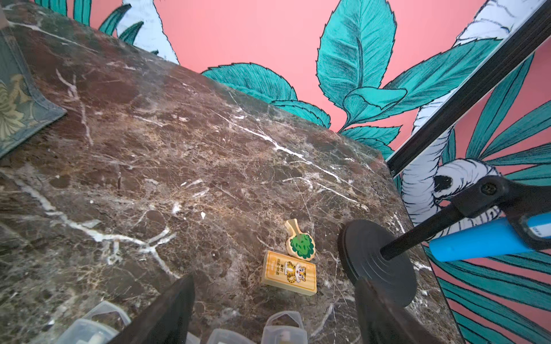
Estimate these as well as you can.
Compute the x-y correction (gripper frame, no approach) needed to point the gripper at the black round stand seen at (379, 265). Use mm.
right: 142 and down: 128
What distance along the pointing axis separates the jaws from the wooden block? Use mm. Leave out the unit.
83
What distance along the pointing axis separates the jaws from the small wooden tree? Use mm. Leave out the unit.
125
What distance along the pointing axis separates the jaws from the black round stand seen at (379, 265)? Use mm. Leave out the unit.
122
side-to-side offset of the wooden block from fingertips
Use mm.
right: 16
